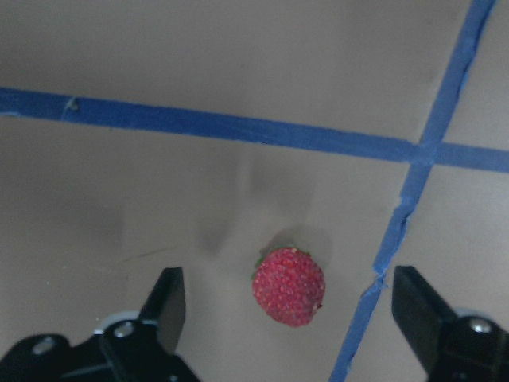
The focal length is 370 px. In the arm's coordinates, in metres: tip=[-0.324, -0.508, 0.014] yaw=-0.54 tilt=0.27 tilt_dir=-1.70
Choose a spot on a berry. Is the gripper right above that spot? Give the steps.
Berry: at (289, 286)
Going straight down, the gripper lands at: (287, 280)
Error right in the image ≈ -0.001 m
Error up in the image ≈ 0.005 m
Image right, in the arm's axes = (cos(yaw), sin(yaw)) = (cos(-0.54), sin(-0.54)) = (0.858, -0.514)
Image up, in the arm's axes = (-sin(yaw), cos(yaw)) = (0.514, 0.858)
Move = error right × image right + error up × image up = -0.001 × (0.858, -0.514) + 0.005 × (0.514, 0.858) = (0.002, 0.005) m
Target = tip + move = (-0.324, -0.508) + (0.002, 0.005) = (-0.322, -0.503) m
Length of the move = √(0.002² + 0.005²) = 0.005 m
Lined up (within 0.02 m)? 0.005 < 0.02, so yes
